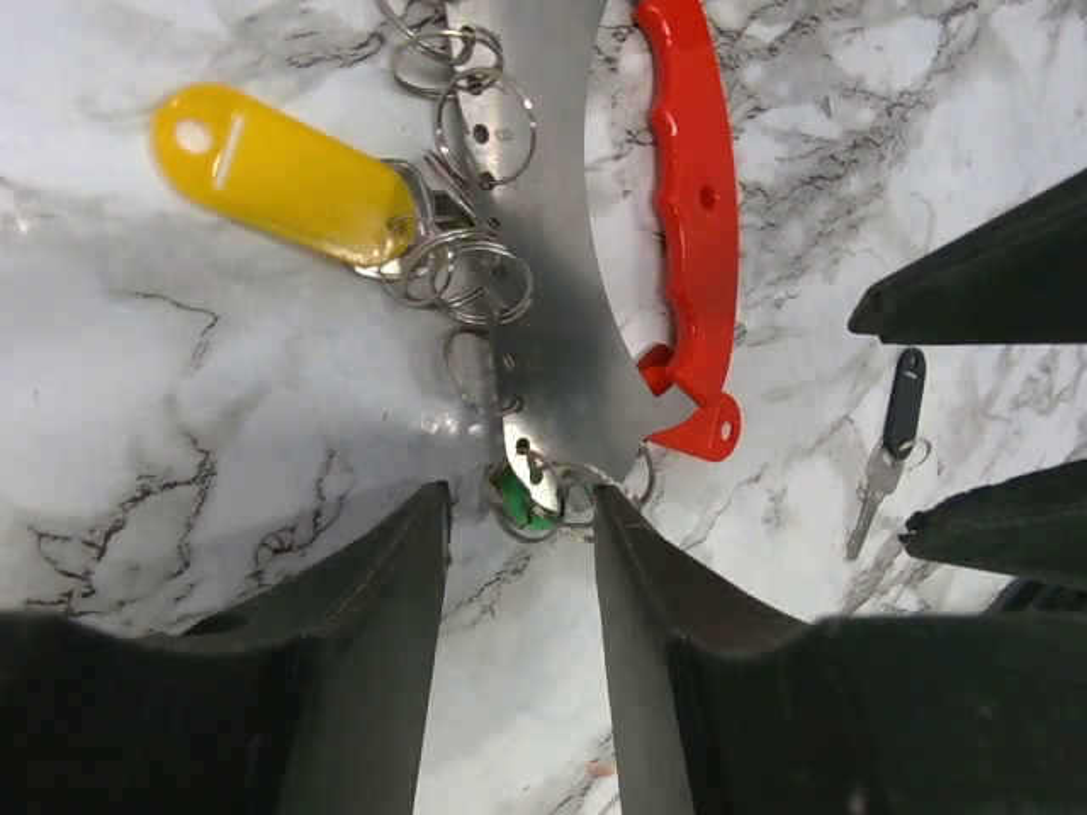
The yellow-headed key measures 2.2 centimetres across.
